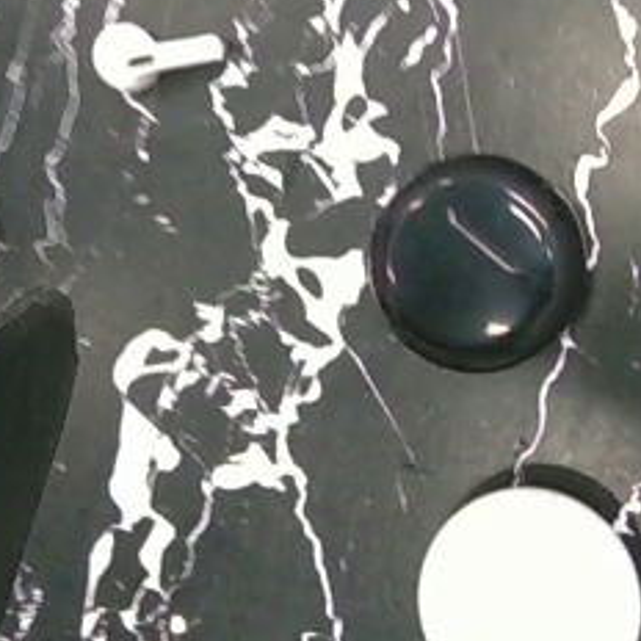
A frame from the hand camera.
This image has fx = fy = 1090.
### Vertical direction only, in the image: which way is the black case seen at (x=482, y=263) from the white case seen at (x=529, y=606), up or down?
up

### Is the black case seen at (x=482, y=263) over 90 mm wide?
no

